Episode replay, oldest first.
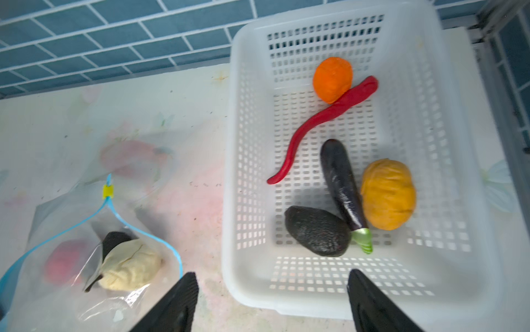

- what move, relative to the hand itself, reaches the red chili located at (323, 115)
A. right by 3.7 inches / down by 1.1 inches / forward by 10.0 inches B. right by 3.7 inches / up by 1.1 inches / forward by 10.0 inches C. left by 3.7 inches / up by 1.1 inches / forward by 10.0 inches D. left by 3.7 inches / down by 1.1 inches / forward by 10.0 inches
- B
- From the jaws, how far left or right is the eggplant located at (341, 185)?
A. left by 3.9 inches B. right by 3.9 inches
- B
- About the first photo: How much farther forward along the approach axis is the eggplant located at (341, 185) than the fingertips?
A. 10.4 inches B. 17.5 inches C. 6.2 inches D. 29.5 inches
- C
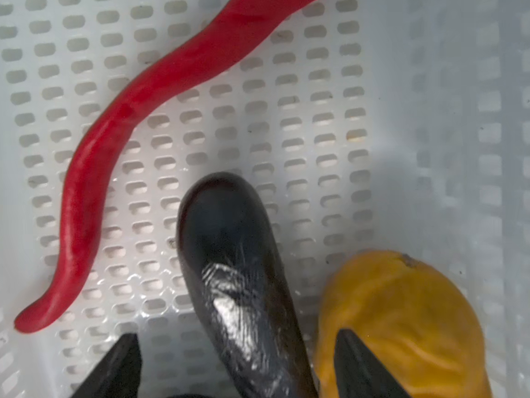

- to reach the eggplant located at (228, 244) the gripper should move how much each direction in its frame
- Left by 0.0 inches / up by 0.5 inches / forward by 1.1 inches.
